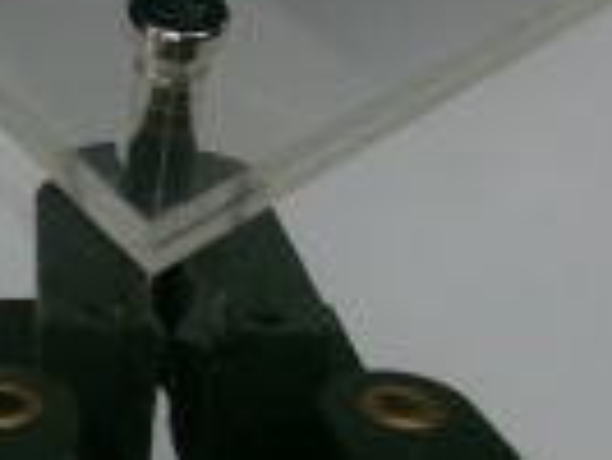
Operator: Tell me the distance from the viewpoint to the surface at [591, 255].
A: 38 centimeters
B: 19 centimeters
Robot: B
Operator: How far would I have to move to get from the surface at [361, 273] to the surface at [131, 365] in a straight line?
A: 91 centimeters
B: 10 centimeters
C: 43 centimeters
D: 21 centimeters
Robot: B
Operator: Which is the closer of the two, the surface at [131, 365] or the surface at [513, 365]?
A: the surface at [513, 365]
B: the surface at [131, 365]
Robot: B
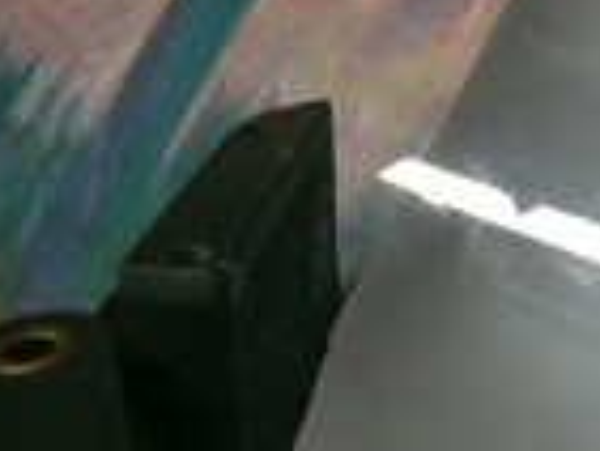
Operator: Tell me the distance from the viewpoint to the surface at [172, 48].
A: 27 centimeters
B: 14 centimeters
C: 4 centimeters
D: 8 centimeters
Robot: B
Operator: How far would I have to move to get from the surface at [270, 448] to the surface at [546, 423] in a straight line?
A: 5 centimeters
B: 8 centimeters
C: 13 centimeters
Robot: A
Operator: Which is the closer of the two, the surface at [146, 151] or the surface at [270, 448]?
A: the surface at [270, 448]
B: the surface at [146, 151]
Robot: A
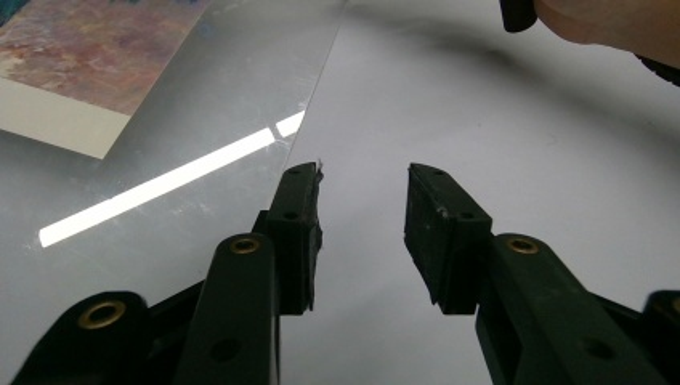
Operator: Tell me the distance from the viewpoint to the surface at [429, 369].
A: 13 centimeters
B: 7 centimeters
C: 26 centimeters
D: 3 centimeters
Robot: A
Operator: How far would I have to move to get from the surface at [429, 369] to the surface at [586, 244] in a straight line?
A: 12 centimeters
B: 40 centimeters
C: 22 centimeters
Robot: A
Operator: Which is the closer of the two, the surface at [464, 226] or the surface at [129, 140]?
A: the surface at [464, 226]
B: the surface at [129, 140]
Robot: A
